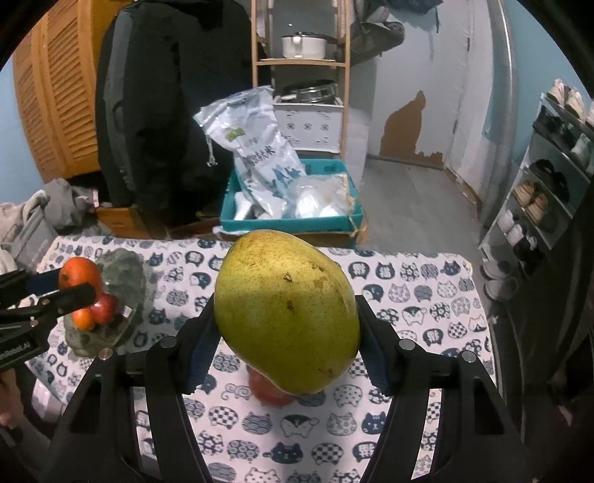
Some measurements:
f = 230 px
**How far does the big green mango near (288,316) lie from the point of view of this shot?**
3.2 inches

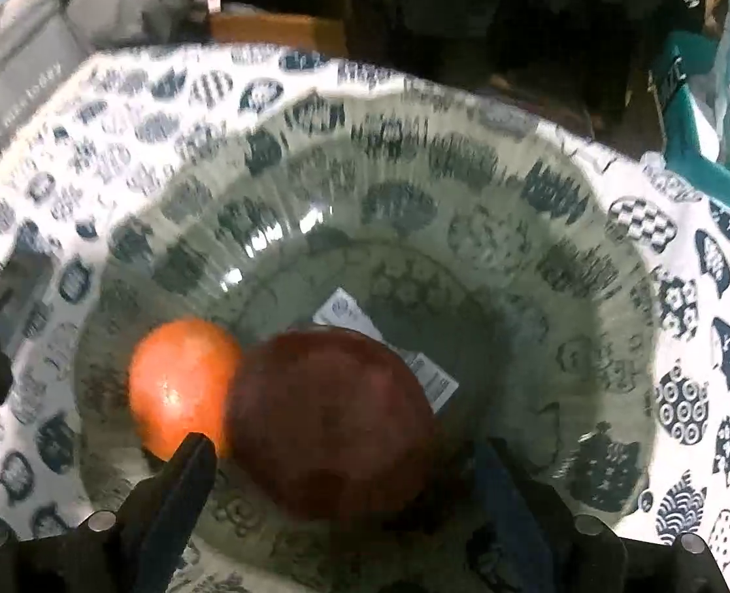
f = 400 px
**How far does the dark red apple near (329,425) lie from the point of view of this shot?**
4.6 inches

